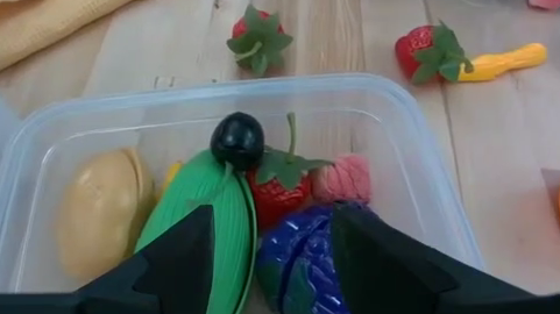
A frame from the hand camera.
end effector to the tupperware at pixel (207, 98) axial: 3 inches
left or right from the jaws to the tupperware at pixel (207, 98): left
Vertical direction from the gripper axis to the tupperware at pixel (207, 98) in wrist view: up
